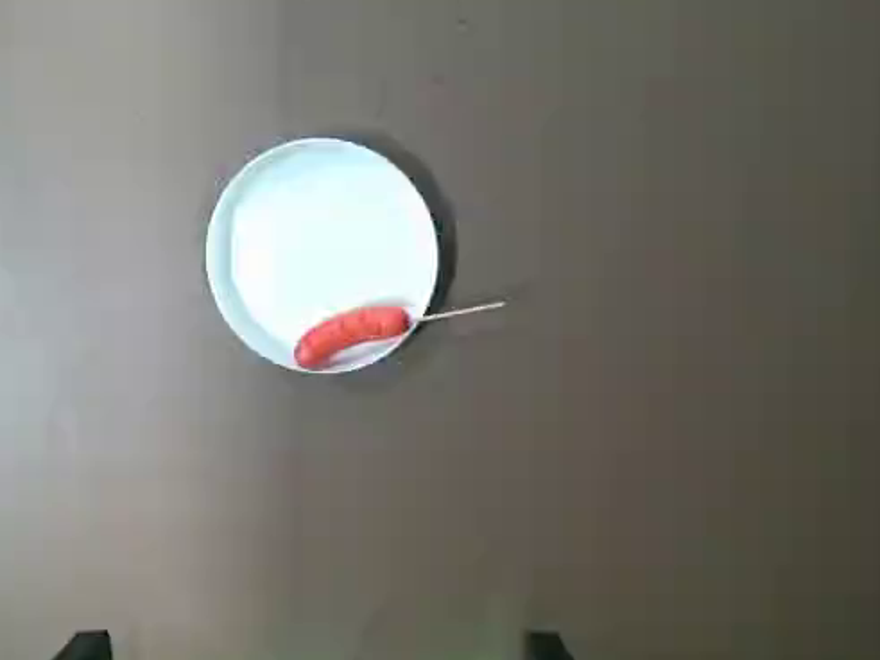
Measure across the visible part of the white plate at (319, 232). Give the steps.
Real size ≈ 18.3 cm
Edge pixels: (214, 295), (419, 196)
Apparent size = sqrt((419 - 214)^2 + (295 - 196)^2) = 228 px
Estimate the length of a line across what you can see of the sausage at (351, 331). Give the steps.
Real size ≈ 9.4 cm
Edge pixels: (297, 352), (405, 311)
Apparent size = sqrt((405 - 297)^2 + (352 - 311)^2) = 116 px
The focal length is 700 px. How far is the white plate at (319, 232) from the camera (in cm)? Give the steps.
Distance from the camera = focal length * real size / apparent size = 700 * 18.3 / 228 = 56.2 cm
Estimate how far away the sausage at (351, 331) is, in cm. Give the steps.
Distance from the camera = focal length * real size / apparent size = 700 * 9.4 / 116 = 56.7 cm
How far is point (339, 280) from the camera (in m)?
0.568
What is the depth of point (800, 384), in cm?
57.8
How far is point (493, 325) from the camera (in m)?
0.577
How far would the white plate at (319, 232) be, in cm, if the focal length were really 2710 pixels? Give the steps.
Distance from the camera = focal length * real size / apparent size = 2710 * 18.3 / 228 = 217.5 cm
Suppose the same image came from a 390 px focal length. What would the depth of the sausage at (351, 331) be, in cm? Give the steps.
Distance from the camera = focal length * real size / apparent size = 390 * 9.4 / 116 = 31.6 cm
